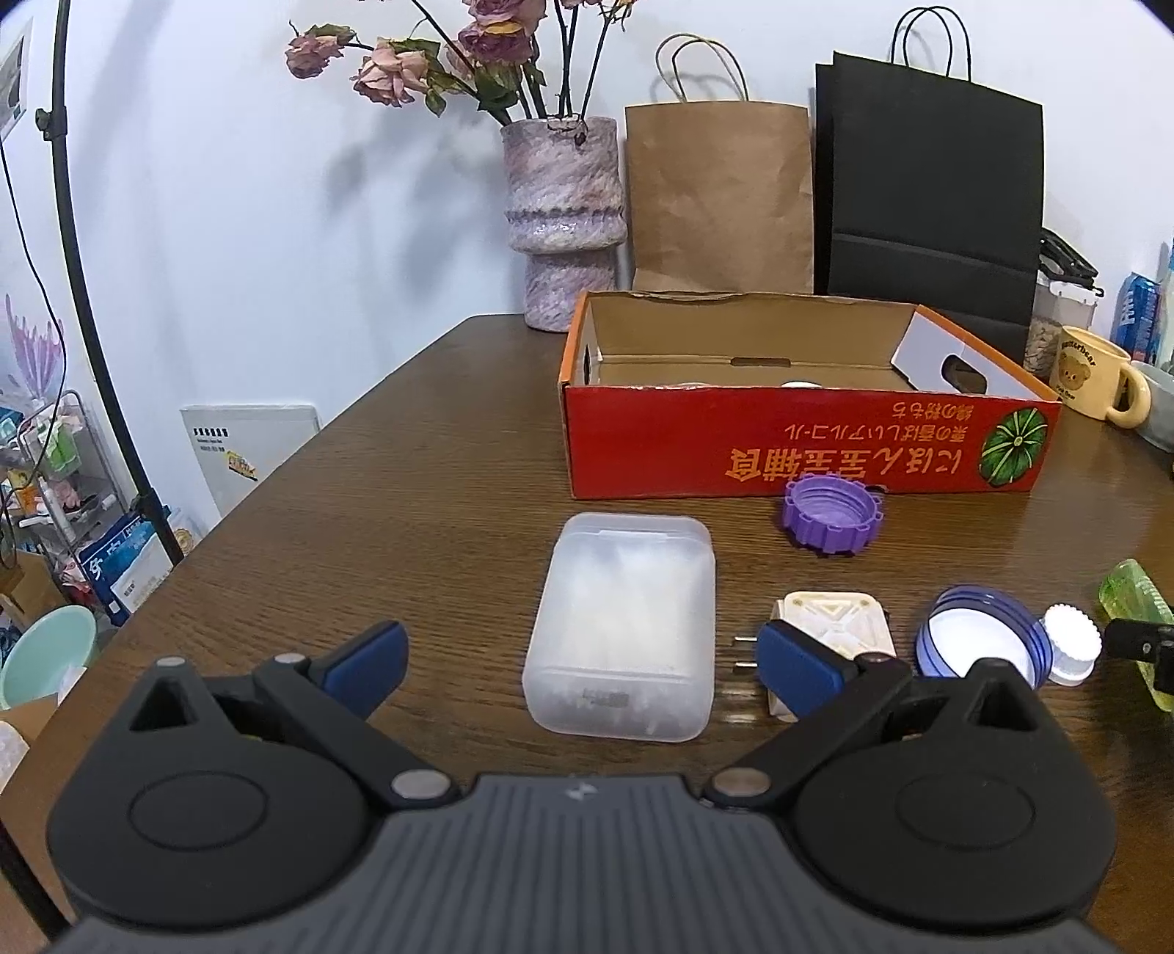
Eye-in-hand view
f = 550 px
[request] If the picture stays fixed, which way must the frame move to put the white plug adapter in the centre, right or left?
[reply] right
[request] If the white plug adapter swapped spots with whatever lies at the centre of the frame, would the white plug adapter head right or left?
[reply] left
